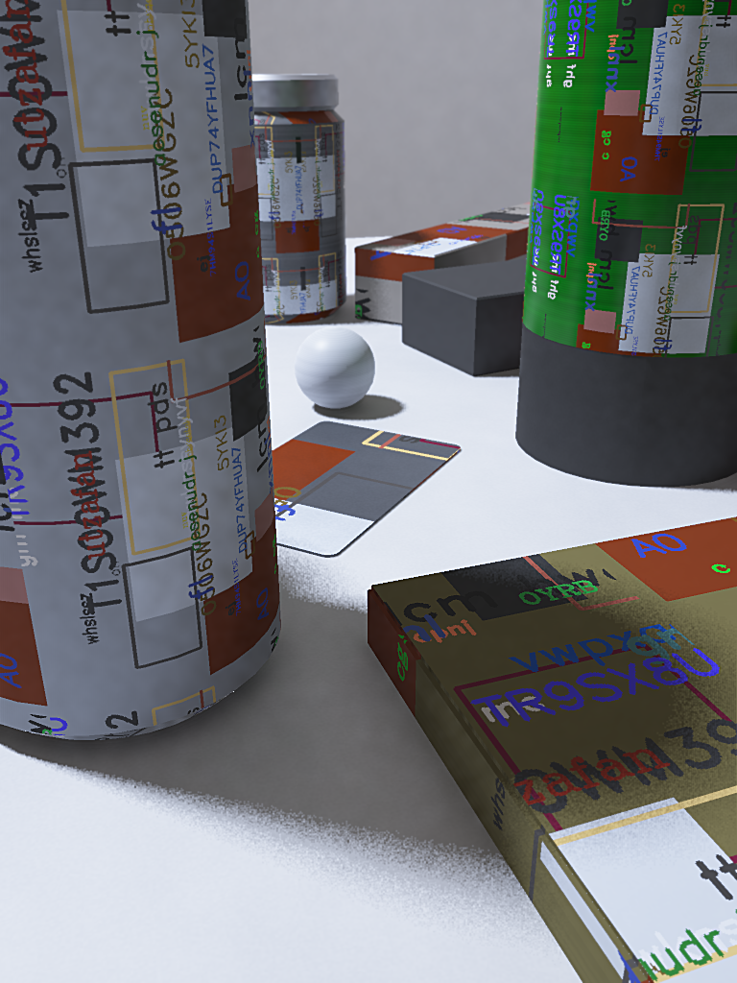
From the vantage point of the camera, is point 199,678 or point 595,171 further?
point 595,171

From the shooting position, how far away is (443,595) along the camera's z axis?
7.57 inches

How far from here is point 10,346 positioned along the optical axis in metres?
0.135

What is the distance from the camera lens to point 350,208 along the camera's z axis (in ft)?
9.598

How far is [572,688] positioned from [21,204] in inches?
4.64

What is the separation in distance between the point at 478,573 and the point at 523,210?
0.406 meters

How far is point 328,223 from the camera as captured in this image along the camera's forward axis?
1.444 ft

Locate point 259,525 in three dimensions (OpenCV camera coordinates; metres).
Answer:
(-0.021, 0.006, 0.174)

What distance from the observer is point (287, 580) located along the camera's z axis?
8.94 inches

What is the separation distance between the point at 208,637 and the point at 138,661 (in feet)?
0.043

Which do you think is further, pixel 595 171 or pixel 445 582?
pixel 595 171

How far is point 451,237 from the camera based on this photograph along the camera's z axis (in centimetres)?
46.8

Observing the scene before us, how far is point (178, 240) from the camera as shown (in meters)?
0.139

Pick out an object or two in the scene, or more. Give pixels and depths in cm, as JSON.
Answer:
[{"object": "card", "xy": [345, 482], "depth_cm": 27.9}]

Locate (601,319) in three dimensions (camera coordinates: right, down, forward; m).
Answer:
(0.066, -0.049, 0.261)

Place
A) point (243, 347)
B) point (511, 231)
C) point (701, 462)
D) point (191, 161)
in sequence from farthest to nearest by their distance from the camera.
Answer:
point (511, 231) > point (701, 462) > point (243, 347) > point (191, 161)

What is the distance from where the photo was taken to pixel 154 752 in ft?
0.559

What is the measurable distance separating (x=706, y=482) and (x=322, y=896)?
0.187 metres
